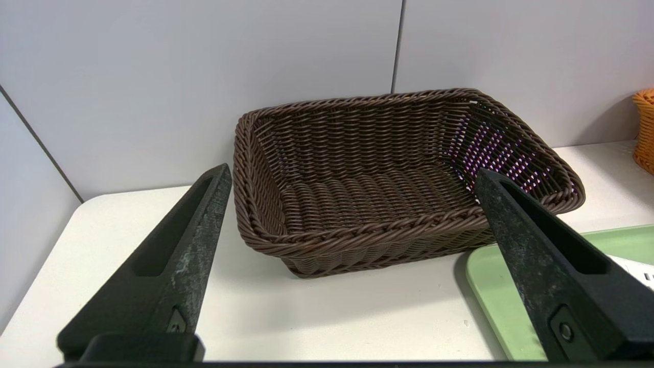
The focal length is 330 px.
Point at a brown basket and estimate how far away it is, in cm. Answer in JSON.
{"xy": [357, 166], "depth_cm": 42.4}
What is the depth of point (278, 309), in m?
0.306
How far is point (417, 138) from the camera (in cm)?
41.8
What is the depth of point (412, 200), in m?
0.393
